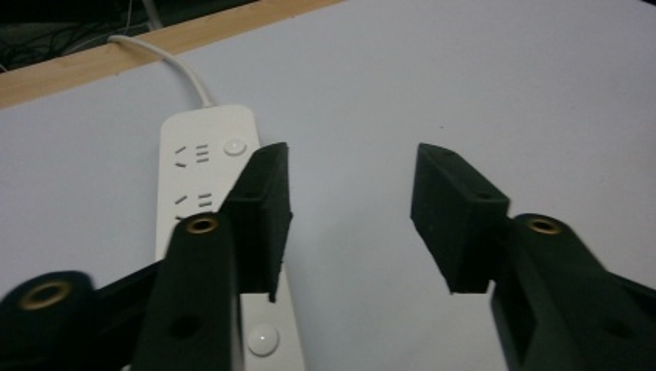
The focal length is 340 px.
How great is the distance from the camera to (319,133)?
287 mm

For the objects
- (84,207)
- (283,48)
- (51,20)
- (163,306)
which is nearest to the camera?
(163,306)

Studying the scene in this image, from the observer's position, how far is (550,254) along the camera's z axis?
0.065m

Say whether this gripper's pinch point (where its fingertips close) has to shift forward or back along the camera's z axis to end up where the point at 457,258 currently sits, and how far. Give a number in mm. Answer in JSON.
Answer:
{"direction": "back", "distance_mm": 29}

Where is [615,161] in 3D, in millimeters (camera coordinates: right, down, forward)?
(232, -20, 270)

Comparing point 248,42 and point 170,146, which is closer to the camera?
point 170,146

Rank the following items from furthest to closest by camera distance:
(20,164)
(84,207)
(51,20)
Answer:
1. (51,20)
2. (20,164)
3. (84,207)

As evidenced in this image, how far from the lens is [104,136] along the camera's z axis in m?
0.278

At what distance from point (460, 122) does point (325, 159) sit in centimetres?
12.7

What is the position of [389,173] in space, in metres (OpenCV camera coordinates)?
(0.047, -0.009, 0.261)

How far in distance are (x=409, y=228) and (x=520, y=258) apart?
0.545ft

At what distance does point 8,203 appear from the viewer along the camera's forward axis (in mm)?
238

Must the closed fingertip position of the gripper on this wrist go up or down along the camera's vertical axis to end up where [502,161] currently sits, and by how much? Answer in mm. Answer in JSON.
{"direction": "up", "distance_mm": 21}

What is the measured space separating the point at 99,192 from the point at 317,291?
17.6 cm

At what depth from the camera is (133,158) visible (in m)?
0.264

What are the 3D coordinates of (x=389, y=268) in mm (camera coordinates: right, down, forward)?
(39, 53, 214)

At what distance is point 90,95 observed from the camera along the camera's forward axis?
1.012 feet

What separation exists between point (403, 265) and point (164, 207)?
0.151 metres

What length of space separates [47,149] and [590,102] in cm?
47.9

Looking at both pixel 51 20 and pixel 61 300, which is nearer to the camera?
pixel 61 300

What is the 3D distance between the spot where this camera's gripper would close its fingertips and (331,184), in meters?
0.143

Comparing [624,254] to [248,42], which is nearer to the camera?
[624,254]

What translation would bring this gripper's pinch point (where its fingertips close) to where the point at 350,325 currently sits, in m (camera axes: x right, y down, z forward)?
(0.003, 0.079, 0.082)

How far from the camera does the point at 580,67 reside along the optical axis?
13.76 inches

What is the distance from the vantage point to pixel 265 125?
0.957 feet

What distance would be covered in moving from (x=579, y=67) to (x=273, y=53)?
0.323m

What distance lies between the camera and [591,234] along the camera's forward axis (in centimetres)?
22.9
